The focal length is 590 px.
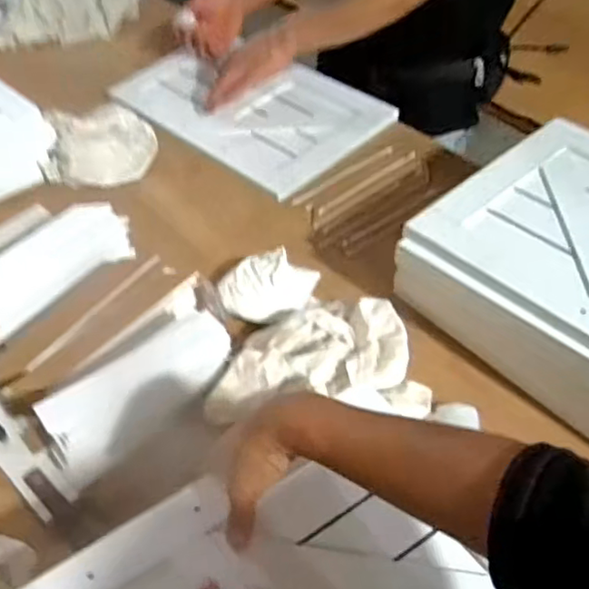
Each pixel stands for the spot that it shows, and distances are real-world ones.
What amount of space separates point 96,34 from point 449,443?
116.6cm

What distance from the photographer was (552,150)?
772 mm

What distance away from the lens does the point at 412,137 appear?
98.6 cm

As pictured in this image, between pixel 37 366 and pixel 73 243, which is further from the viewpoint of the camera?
pixel 73 243

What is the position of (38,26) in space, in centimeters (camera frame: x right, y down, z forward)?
(-52.8, -53.8, 119.6)

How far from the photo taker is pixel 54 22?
1.204m

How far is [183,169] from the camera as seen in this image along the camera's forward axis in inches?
36.82

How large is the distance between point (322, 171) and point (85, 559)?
0.667 m

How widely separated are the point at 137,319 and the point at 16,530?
0.259m

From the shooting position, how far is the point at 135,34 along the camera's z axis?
1.231 meters

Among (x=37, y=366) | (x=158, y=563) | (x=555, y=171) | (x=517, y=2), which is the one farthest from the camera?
(x=517, y=2)

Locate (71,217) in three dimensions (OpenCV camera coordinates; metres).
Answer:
(-0.299, -0.101, 0.756)

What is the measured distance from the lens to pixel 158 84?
3.451 ft

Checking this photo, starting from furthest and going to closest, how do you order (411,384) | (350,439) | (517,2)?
1. (517,2)
2. (411,384)
3. (350,439)

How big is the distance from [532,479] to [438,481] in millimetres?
51

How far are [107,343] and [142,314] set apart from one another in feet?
0.170

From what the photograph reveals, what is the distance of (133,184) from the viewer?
909 millimetres

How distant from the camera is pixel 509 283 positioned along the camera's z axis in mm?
635

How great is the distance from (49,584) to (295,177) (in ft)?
2.190

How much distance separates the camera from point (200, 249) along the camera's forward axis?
2.729 ft

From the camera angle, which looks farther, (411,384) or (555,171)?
(555,171)

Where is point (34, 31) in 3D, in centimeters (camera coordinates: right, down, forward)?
(-53.5, -52.9, 119.3)

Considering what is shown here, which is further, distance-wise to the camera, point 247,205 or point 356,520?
point 247,205
